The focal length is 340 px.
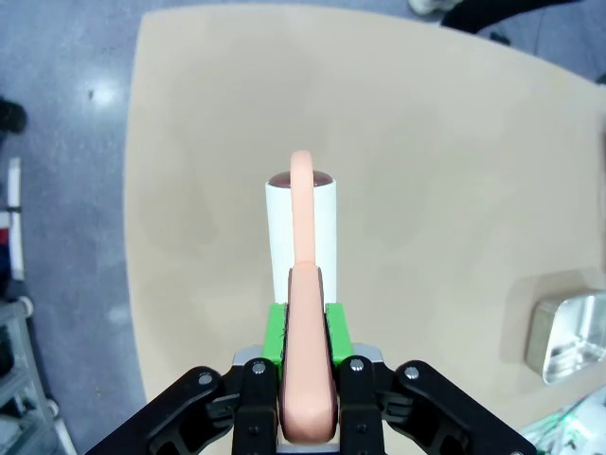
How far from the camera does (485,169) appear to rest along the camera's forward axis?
0.381m

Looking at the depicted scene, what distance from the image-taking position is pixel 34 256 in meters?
1.058

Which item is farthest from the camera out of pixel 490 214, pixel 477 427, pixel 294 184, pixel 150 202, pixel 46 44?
pixel 46 44

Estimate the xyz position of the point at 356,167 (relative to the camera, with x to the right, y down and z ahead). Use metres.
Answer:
(0.058, -0.070, 0.358)

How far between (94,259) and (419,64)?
1199 mm

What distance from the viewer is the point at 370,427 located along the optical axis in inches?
3.12

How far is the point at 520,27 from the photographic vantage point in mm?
1299

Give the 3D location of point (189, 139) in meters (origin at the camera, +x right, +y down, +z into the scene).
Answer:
(-0.115, -0.096, 0.332)

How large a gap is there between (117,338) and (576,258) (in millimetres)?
1381

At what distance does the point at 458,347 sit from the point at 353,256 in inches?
7.54

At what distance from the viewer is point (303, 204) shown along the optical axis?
0.561 ft

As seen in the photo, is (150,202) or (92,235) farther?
(92,235)

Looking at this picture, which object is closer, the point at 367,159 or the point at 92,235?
the point at 367,159

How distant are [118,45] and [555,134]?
4.466 ft

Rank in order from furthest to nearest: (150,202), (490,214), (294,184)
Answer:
(490,214) > (150,202) > (294,184)

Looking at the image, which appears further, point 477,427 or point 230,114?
point 230,114

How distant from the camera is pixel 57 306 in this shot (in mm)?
1086

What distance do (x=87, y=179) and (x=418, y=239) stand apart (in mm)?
1159

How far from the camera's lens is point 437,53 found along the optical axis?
361mm

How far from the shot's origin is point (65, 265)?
1081mm

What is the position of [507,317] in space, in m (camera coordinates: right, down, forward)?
(0.279, 0.114, 0.401)

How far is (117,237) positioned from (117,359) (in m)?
0.478

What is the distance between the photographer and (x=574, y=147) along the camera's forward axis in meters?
0.404
